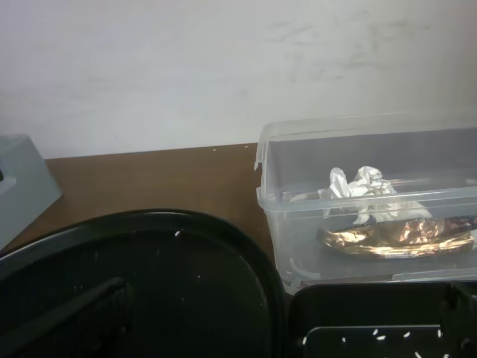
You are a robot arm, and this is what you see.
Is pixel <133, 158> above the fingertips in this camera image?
Yes.
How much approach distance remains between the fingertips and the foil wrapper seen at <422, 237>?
0.197 metres.
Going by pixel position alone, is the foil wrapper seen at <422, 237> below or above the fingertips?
Above.
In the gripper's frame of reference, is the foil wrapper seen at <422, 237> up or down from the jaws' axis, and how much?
Down: 0.116 metres.
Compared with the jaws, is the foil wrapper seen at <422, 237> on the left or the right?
Right.
